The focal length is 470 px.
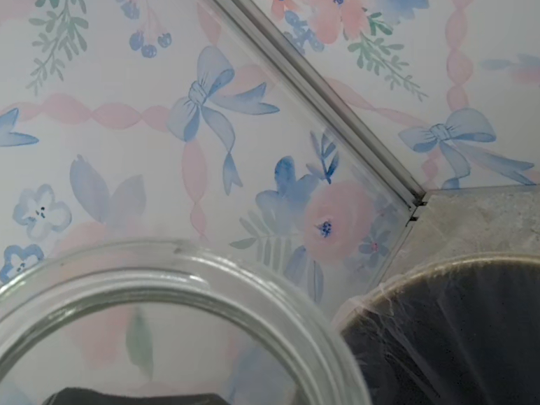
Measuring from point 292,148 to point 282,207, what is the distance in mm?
91

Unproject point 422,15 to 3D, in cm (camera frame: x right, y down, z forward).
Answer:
(16.2, -19.6, 61.6)

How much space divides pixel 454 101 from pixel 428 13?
0.416 ft

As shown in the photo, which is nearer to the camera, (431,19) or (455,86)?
(431,19)

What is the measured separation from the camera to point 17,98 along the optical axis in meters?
0.576

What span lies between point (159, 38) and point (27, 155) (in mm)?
252

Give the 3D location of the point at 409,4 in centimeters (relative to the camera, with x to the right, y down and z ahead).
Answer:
(14.8, -20.7, 61.4)

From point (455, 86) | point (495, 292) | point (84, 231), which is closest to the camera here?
point (495, 292)

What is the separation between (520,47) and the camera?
59.1 cm

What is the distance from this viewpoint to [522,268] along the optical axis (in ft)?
1.006

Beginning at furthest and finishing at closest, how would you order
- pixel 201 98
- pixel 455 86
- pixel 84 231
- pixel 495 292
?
1. pixel 201 98
2. pixel 455 86
3. pixel 84 231
4. pixel 495 292

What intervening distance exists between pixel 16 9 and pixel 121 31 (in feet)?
0.465

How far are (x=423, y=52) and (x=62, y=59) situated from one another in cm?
46.4

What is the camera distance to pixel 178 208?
696 millimetres

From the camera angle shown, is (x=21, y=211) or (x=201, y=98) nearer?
(x=21, y=211)

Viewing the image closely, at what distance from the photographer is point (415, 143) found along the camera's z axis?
805 millimetres

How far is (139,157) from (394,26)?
1.186 ft

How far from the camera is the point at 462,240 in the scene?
74.2 cm

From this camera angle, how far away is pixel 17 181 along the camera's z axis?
570 millimetres

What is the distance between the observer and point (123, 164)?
0.652 metres

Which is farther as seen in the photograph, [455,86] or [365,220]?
[365,220]

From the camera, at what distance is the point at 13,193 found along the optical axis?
0.566m

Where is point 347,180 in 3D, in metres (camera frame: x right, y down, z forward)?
(0.120, -0.031, 0.857)
